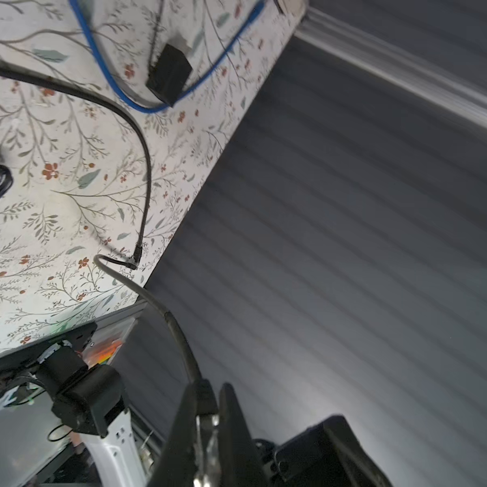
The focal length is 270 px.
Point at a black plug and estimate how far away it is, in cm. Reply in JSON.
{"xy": [170, 73], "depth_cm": 30.4}
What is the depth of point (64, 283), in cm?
39.7
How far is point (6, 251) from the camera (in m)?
0.283
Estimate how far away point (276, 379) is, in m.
0.647
